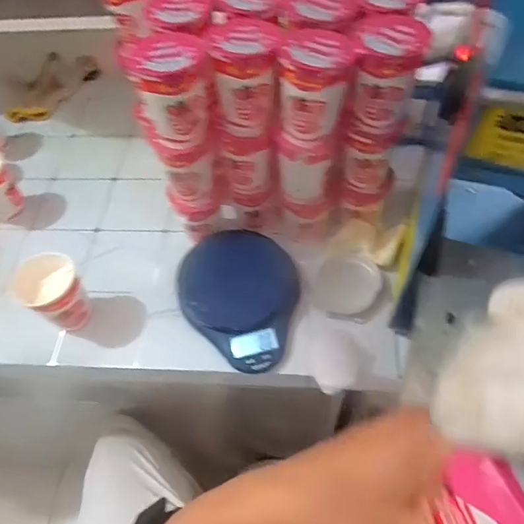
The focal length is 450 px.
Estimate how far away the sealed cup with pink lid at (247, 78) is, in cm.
44.9
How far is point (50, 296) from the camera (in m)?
0.486
